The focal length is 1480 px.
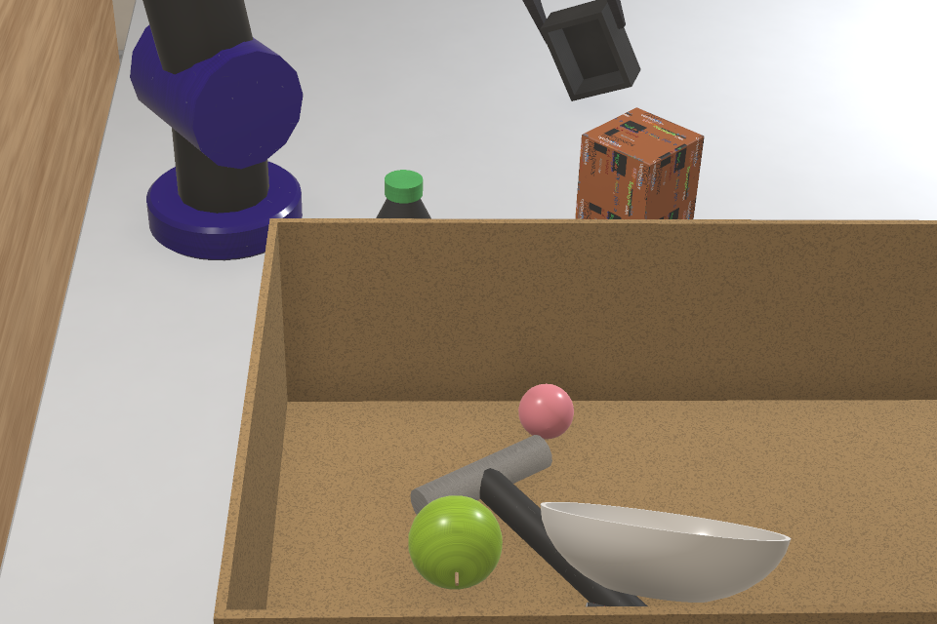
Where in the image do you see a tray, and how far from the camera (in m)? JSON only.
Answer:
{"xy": [590, 50], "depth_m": 1.616}

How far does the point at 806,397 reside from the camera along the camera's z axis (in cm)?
119.8

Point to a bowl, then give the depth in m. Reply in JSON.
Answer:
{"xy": [662, 551], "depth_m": 0.886}

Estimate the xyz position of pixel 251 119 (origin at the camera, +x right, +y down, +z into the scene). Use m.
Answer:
(-0.190, -0.169, 1.296)

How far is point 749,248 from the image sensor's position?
1114 mm

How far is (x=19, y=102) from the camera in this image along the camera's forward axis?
1.312 meters

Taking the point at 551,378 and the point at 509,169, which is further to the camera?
the point at 509,169

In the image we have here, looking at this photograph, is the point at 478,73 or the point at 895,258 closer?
the point at 895,258

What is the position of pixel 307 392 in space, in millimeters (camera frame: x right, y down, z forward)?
(-128, 64, 1176)

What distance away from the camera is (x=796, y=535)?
1.068 meters

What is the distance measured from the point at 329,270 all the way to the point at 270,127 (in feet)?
0.827

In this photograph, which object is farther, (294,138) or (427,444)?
(294,138)

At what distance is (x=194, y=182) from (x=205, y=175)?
14 mm

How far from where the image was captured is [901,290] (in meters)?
1.141

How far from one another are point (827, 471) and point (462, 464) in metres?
0.278

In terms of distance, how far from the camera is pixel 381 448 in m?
1.136

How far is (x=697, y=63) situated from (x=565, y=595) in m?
0.888

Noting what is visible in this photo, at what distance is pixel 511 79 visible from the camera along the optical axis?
1.682 m

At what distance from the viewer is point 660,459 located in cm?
113.4
